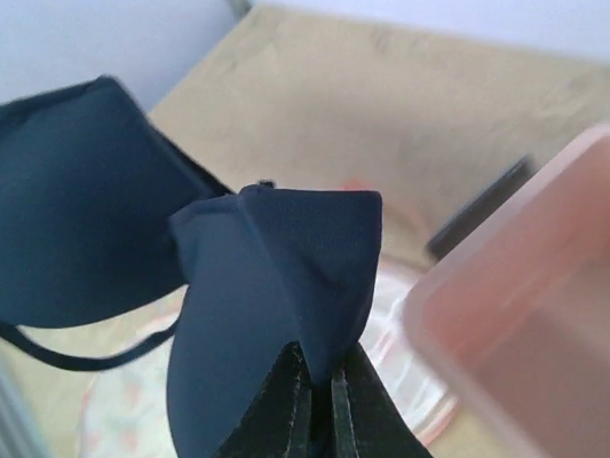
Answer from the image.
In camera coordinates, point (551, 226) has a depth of 32.3 centimeters.
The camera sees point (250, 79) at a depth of 71.7 centimeters.
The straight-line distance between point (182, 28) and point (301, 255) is 81.9 centimeters.
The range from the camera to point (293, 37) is 73.7 centimeters.
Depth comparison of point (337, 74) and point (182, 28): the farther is point (182, 28).
